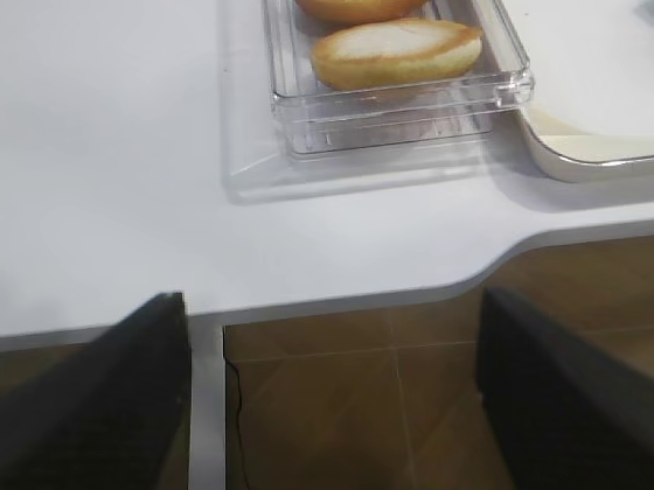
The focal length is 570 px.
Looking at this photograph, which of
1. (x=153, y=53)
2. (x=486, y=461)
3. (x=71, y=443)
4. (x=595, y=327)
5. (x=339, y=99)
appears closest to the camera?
(x=71, y=443)

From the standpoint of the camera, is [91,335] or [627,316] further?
[627,316]

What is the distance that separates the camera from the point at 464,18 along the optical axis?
0.368 m

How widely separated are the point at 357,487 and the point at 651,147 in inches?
33.98

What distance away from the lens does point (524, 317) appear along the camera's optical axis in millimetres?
102

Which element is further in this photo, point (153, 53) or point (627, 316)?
point (627, 316)

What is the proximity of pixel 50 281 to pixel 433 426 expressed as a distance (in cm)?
90.0

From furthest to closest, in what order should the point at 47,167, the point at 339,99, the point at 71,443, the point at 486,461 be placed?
the point at 486,461
the point at 47,167
the point at 339,99
the point at 71,443

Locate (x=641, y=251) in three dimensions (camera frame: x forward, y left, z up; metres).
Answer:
(1.226, -0.667, -0.013)

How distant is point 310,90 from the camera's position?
1.172 ft

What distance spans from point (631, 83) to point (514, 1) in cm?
10.0

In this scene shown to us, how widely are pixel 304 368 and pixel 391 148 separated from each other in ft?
2.812

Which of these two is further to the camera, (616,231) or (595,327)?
(595,327)

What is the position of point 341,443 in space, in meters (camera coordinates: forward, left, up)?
(1.060, -0.026, -0.361)

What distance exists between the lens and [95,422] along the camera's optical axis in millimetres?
80

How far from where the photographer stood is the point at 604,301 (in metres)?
1.171

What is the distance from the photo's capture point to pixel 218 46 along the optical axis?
38.3 cm

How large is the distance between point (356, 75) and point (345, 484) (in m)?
0.896

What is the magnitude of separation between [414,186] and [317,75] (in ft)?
0.271

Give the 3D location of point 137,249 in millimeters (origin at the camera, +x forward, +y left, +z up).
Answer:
(303, 100, -2)

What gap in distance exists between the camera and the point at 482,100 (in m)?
0.290

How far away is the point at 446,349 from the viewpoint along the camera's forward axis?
1.138 m

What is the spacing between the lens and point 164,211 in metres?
0.315
